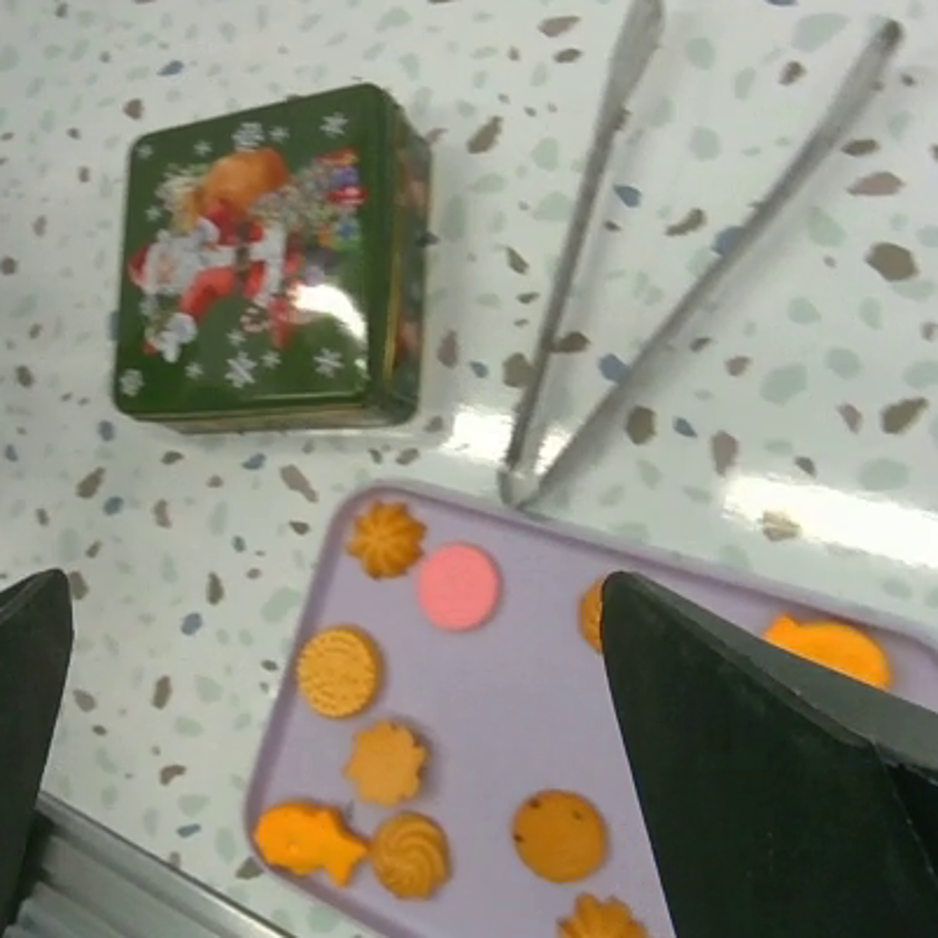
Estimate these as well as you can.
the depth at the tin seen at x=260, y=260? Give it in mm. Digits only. 487
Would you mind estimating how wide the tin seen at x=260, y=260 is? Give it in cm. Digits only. 17.6
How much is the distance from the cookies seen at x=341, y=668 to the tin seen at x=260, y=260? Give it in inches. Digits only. 8.7
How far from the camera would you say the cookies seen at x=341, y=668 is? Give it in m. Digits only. 0.485
